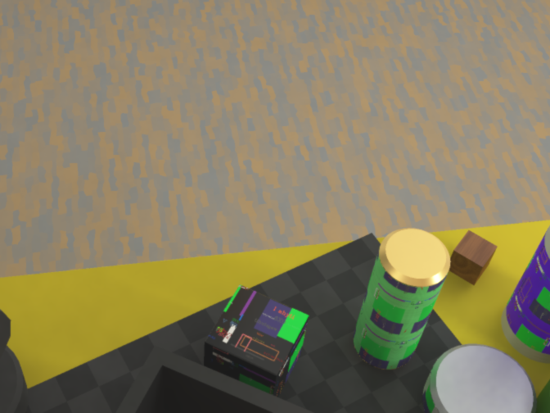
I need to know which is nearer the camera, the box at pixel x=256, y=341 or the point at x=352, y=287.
box at pixel x=256, y=341
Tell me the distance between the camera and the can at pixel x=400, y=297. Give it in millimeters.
632
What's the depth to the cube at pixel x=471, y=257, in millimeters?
767
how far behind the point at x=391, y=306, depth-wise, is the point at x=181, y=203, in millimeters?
1047
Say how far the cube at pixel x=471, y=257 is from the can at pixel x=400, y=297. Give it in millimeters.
160
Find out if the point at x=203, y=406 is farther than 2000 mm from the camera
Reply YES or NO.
NO
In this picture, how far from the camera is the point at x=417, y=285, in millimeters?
618
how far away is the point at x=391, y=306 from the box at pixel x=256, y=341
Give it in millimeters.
106
